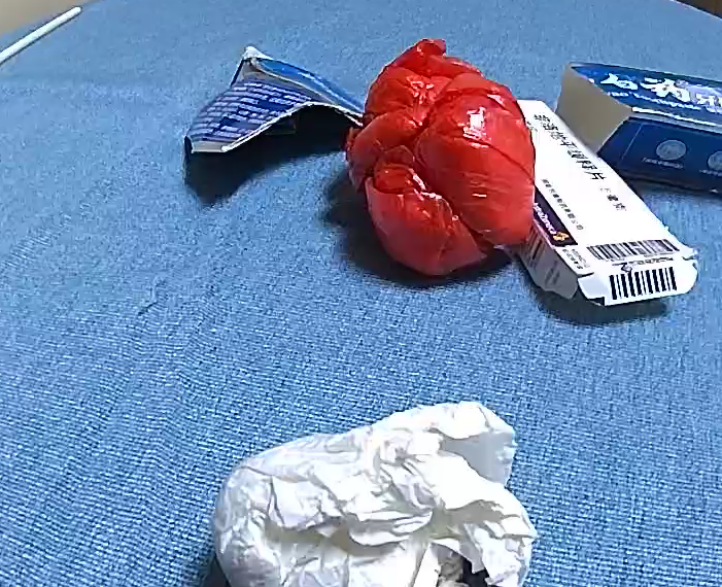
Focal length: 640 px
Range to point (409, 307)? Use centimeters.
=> 18.3 centimeters
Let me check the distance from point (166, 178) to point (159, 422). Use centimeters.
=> 12.4 centimeters
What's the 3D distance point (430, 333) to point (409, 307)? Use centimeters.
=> 1.2 centimeters
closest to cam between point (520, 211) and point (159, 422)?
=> Point (159, 422)
